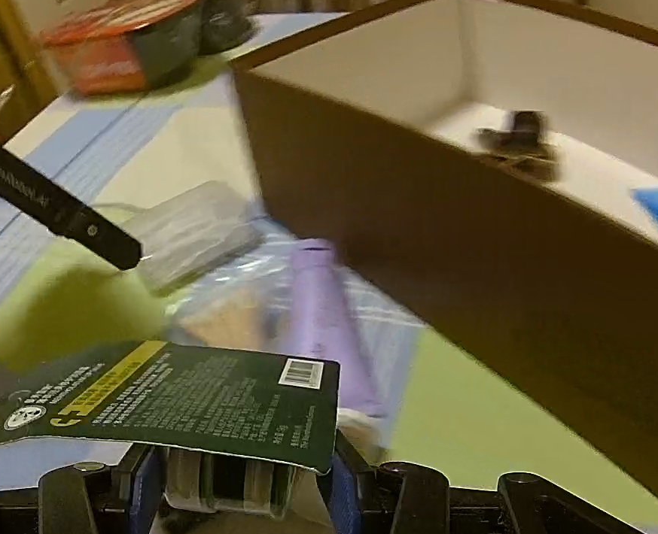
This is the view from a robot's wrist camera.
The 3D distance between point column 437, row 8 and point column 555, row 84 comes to 11 cm.
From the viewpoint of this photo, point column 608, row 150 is 41 cm away.
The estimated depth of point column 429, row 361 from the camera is 29 cm.
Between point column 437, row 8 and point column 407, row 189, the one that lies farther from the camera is point column 437, row 8.
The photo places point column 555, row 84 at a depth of 42 cm.
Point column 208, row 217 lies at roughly 40 cm from the camera.
